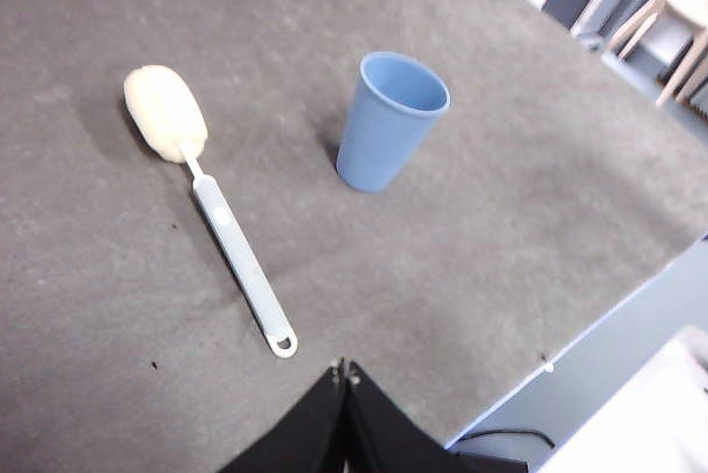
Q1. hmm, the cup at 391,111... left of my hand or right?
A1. In this image, the cup at 391,111 sits on the gripper's right.

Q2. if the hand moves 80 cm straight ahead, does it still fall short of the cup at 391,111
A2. nope

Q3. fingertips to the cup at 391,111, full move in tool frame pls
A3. The fingertips will meet the cup at 391,111 after a gripper-frame move of 3.8 cm right, 4.2 cm up and 33.4 cm forward.

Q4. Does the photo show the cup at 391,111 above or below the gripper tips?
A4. The cup at 391,111 appears above the gripper tips in the photo.

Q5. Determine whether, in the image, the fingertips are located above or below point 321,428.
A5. In the image, the fingertips are above point 321,428.

